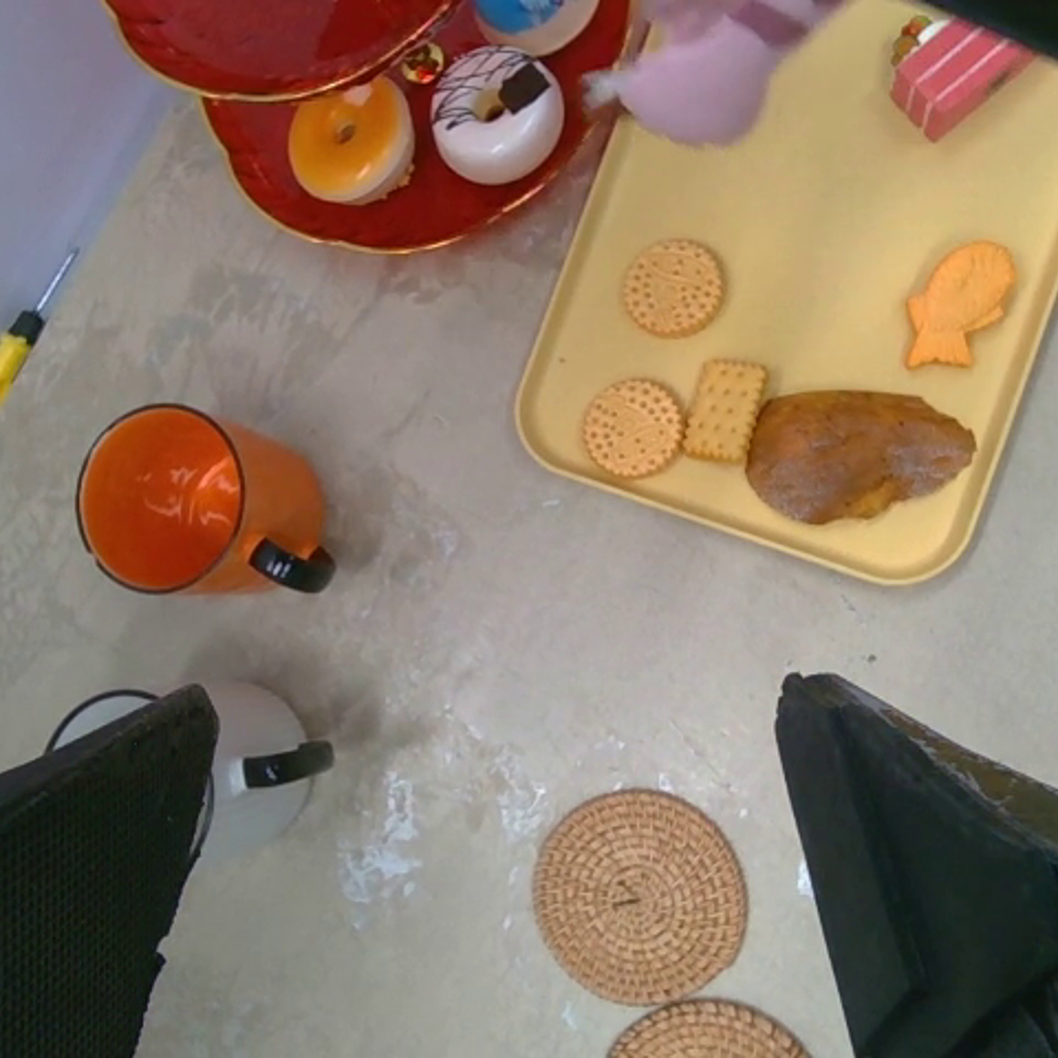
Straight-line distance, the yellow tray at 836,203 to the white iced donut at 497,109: 17 centimeters.
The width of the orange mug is 11 centimeters.
